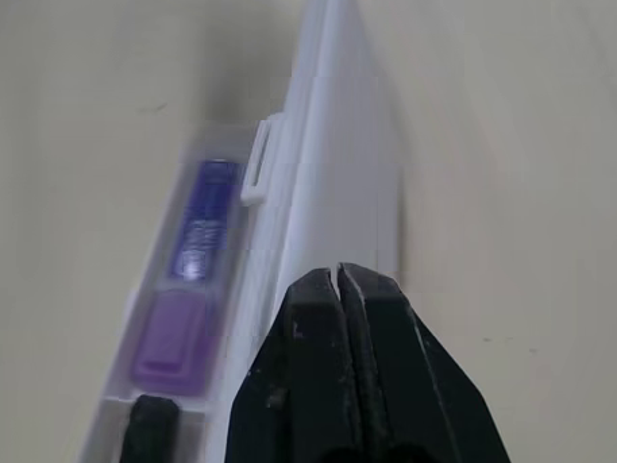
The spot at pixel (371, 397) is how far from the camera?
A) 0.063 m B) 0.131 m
A) 0.063 m
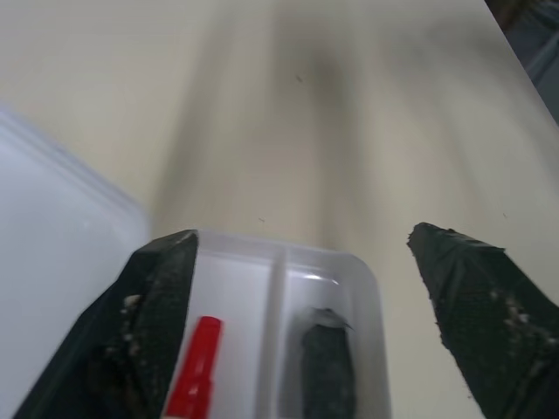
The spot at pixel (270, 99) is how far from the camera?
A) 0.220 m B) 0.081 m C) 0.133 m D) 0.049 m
A) 0.220 m
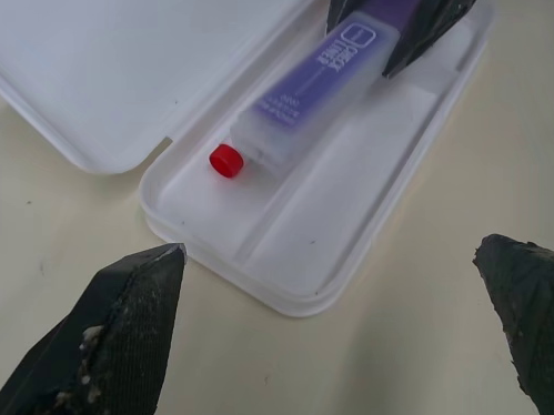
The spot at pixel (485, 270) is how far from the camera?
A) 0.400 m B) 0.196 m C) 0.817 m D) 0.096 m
D) 0.096 m
